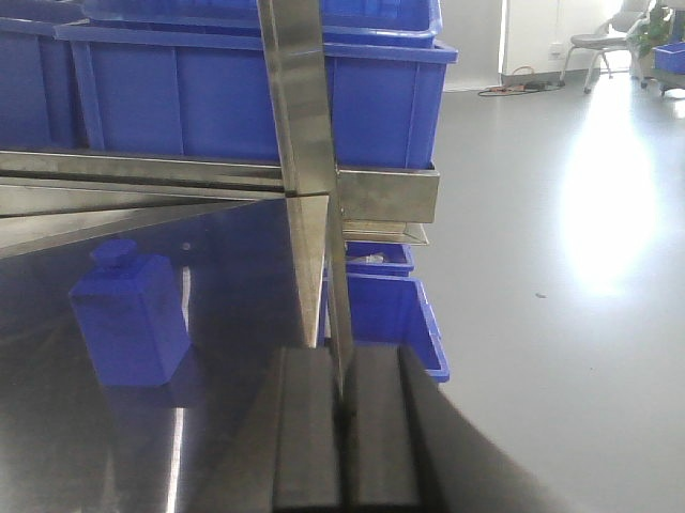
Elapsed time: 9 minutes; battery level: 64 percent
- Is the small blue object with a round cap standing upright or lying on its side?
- It is standing upright.
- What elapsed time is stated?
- 9 minutes
- what is distance of the floor near column 556, row 320 to the camera
Report lengths in millimetres. Answer in JSON.
- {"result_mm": 1705}
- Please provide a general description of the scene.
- The photo shows an indoor area with a smooth grey floor and a dark, reflective surface on the left that holds a small blue object with a round cap. Large blue bins rest on a metal frame behind it, and further blue containers sit low down near the centre. A light-coloured chair stands in the background, and the dark jaws of a gripper are visible at the bottom.
- i need the depth for the point at column 316, row 78
Report lengths in millimetres. Answer in JSON.
- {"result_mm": 579}
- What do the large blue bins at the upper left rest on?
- The large blue bins rest on a metal frame.
- I'd like to know how much farther the point at column 609, row 491 is than the point at column 223, row 119 from where the camera is. Report lengths in millimetres. Answer in JSON.
- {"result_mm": 469}
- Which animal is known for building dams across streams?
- The beaver
